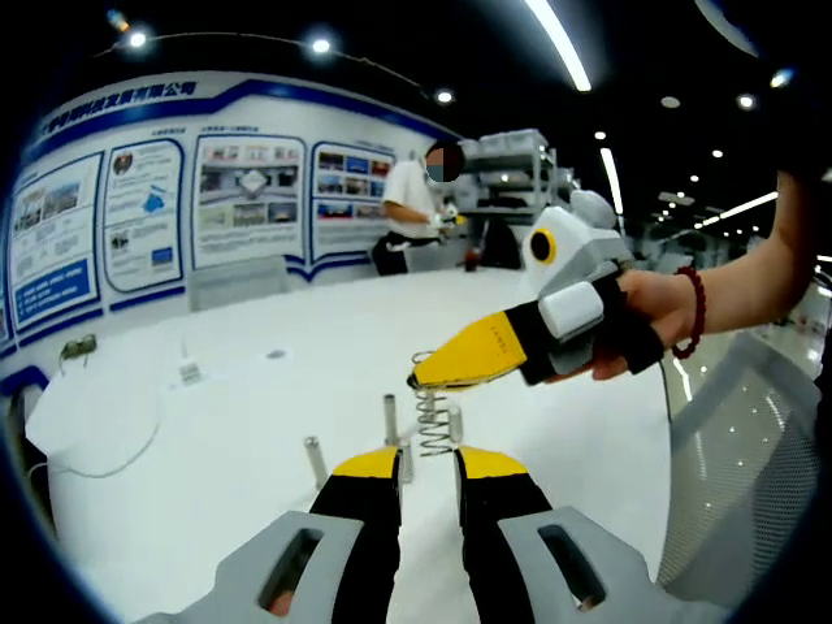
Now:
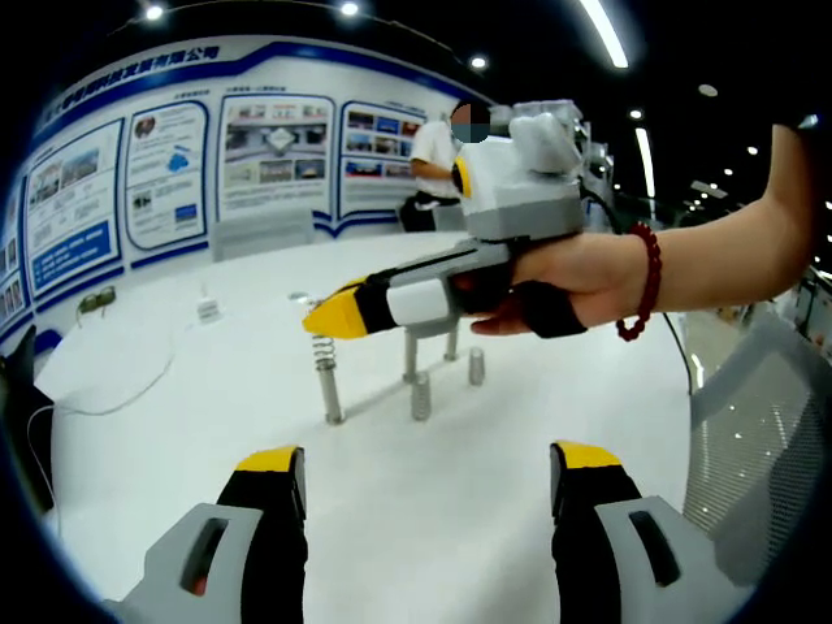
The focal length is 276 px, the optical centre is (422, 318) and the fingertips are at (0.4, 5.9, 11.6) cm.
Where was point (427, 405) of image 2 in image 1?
[411, 467]
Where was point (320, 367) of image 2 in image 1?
[307, 443]
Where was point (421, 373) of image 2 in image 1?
[403, 436]
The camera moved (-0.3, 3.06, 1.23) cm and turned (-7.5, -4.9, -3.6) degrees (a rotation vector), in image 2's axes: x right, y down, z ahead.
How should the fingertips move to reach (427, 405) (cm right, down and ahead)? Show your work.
Match in image 1: (411, 467)
Lens distortion: too large to triangulate
Depth ≈ 22.7 cm
Right of the camera ≈ 0.5 cm
Down from the camera ≈ 7.4 cm
Offset = (right, down, depth) - fingertips = (0.5, 7.4, 22.7) - (0.4, 5.9, 11.6) = (0.1, 1.5, 11.1) cm
Would the fingertips close on that exact spot? no
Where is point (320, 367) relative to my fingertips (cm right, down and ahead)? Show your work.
Match in image 1: (307, 443)
Lens distortion: too large to triangulate
Depth ≈ 18.5 cm
Right of the camera ≈ -7.2 cm
Down from the camera ≈ 3.5 cm
Offset = (right, down, depth) - fingertips = (-7.2, 3.5, 18.5) - (0.4, 5.9, 11.6) = (-7.6, -2.4, 6.9) cm
Would the fingertips close on that exact spot? no
